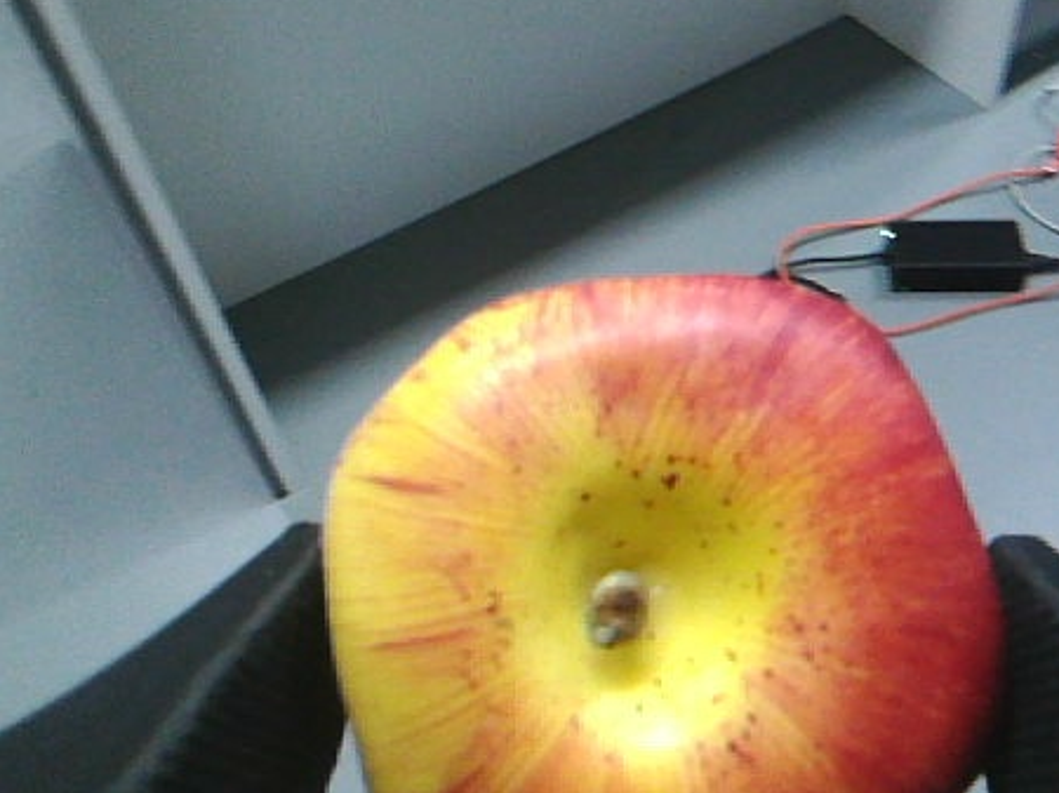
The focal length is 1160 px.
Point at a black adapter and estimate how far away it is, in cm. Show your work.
Position in the image: (935, 255)
Opposite edges: (883, 255), (1038, 255)
Apparent size = 1038 − 883 = 155 px
Actual size ≈ 20.4 cm
Depth = focal length × actual size ÷ apparent size = 1160 × 20.4 ÷ 155 = 152.7 cm
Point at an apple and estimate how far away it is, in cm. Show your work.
Position in the image: (667, 624)
Opposite edges: (328, 600), (996, 600)
Apparent size = 996 − 328 = 668 px
Actual size ≈ 6.0 cm
Depth = focal length × actual size ÷ apparent size = 1160 × 6.0 ÷ 668 = 10.4 cm
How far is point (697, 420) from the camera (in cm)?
10.3
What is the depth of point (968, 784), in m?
0.107
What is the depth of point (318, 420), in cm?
139.3
